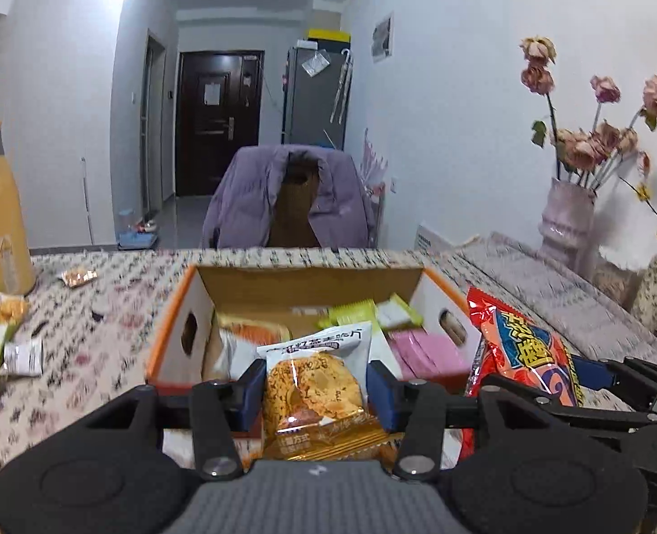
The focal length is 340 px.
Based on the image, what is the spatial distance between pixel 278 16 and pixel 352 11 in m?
1.569

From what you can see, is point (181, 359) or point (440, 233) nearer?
point (181, 359)

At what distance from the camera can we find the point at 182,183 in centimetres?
432.4

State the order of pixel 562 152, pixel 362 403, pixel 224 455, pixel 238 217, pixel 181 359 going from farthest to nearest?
pixel 238 217 → pixel 562 152 → pixel 181 359 → pixel 362 403 → pixel 224 455

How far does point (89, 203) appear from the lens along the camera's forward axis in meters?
2.215

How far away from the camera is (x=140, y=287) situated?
48.8 cm

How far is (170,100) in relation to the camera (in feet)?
12.317

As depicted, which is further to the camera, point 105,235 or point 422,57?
point 105,235

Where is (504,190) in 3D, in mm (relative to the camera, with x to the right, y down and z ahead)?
(614, -272, 1049)

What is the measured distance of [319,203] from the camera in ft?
3.971

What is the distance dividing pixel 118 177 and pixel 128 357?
271.6 cm

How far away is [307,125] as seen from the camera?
113.86 inches

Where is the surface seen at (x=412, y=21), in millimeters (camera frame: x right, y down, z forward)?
(497, -1438, 1538)

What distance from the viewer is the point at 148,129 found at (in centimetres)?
316.5

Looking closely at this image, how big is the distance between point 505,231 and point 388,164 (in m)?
1.148

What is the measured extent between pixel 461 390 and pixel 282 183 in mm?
1047

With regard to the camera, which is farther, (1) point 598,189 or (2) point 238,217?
(2) point 238,217

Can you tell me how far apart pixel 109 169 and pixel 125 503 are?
9.326ft

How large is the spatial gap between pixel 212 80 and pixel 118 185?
2.396 m

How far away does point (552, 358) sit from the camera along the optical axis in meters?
0.172

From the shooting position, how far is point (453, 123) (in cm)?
133.0

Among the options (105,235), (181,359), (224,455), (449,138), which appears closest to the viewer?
(224,455)

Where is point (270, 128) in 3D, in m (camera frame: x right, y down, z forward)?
(-0.794, -1.943, 4.406)
